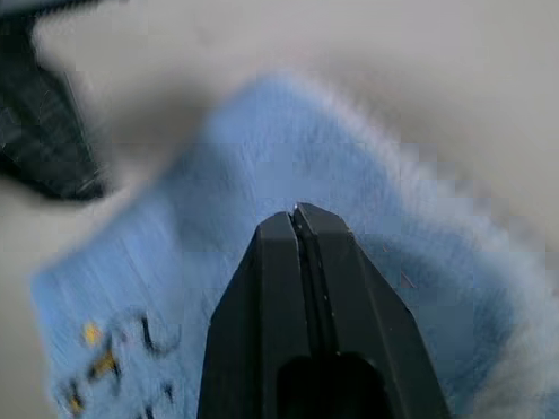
1. How far do you reckon point (503, 265) is from point (96, 307)?
A. 114 millimetres B. 61 millimetres C. 33 millimetres D. 18 millimetres
A. 114 millimetres
2. Depth reading at point (317, 183)?
A. 269 millimetres B. 1286 millimetres C. 588 millimetres D. 123 millimetres
D. 123 millimetres
3. Tell me the distance from the viewpoint to point (503, 265).
A. 775 millimetres B. 385 millimetres C. 191 millimetres D. 95 millimetres
D. 95 millimetres
4. Which is closer: point (96, 307), point (407, 321)?
A. point (96, 307) B. point (407, 321)
B. point (407, 321)
